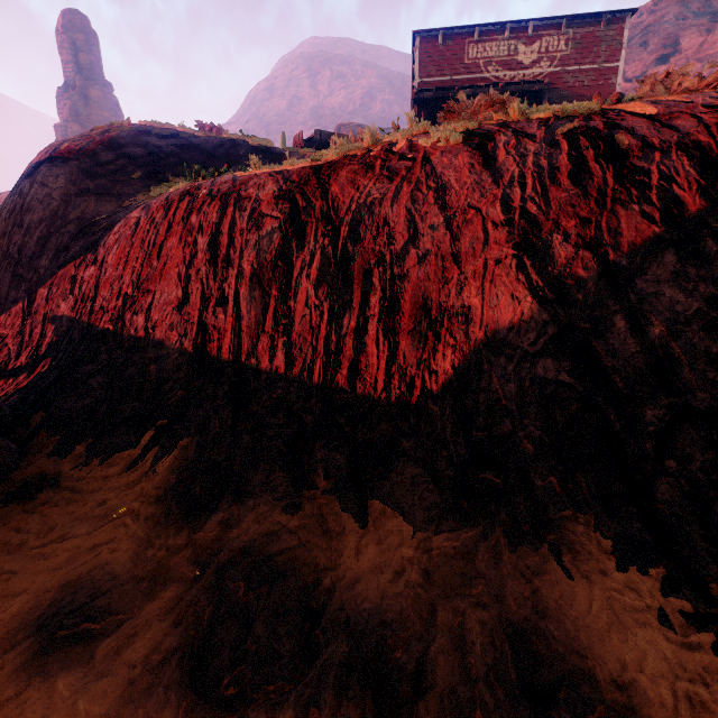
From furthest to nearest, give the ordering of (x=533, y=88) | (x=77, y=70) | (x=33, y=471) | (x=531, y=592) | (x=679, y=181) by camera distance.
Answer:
(x=77, y=70), (x=533, y=88), (x=33, y=471), (x=679, y=181), (x=531, y=592)

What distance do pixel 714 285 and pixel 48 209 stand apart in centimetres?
1409

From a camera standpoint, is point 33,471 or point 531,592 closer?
point 531,592

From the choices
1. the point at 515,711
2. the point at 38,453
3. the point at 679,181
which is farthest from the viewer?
the point at 38,453

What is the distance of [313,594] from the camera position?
3043 mm

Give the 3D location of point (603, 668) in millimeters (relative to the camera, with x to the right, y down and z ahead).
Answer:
(1626, 2060, 2393)

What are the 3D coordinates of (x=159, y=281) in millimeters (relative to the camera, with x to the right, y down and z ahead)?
(-3512, -1375, 6332)

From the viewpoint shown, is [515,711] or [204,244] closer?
[515,711]

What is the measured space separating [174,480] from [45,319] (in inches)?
255

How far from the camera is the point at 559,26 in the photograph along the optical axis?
17609mm

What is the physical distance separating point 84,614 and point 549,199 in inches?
253

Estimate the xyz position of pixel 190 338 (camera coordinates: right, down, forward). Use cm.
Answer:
(-270, -33, 575)

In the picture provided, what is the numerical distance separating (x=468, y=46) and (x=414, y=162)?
61.6 ft

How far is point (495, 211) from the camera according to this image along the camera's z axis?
475cm

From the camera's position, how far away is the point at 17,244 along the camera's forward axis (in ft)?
31.6

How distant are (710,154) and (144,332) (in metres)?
8.35

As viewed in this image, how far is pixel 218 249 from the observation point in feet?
19.4

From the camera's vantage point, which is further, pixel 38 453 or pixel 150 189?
pixel 150 189

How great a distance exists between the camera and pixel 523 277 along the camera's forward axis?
4363 mm

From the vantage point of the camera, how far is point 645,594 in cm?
274

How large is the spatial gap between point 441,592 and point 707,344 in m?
3.58

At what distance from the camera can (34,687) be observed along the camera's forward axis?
2.39 metres

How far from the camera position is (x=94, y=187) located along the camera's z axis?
10.5 meters
